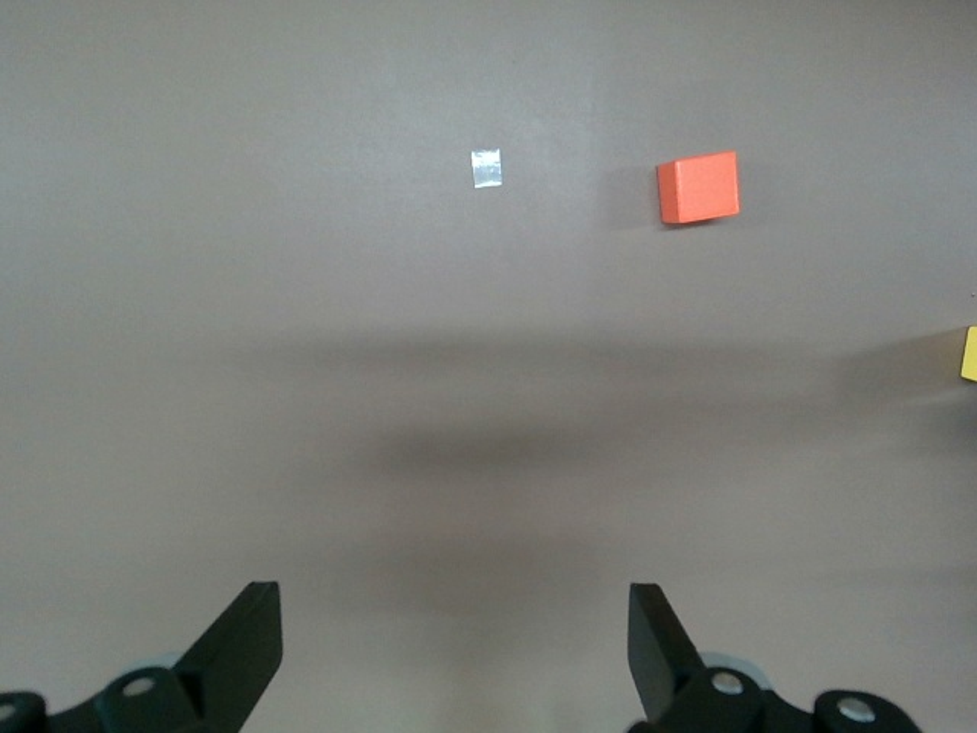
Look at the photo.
Operator: Would you mind estimating how wide the orange cube at column 696, row 187 is? Roughly is fine.
Robot: ~6 cm
Operator: What depth does the camera see the orange cube at column 696, row 187 at? Roughly is fine.
Robot: ~47 cm
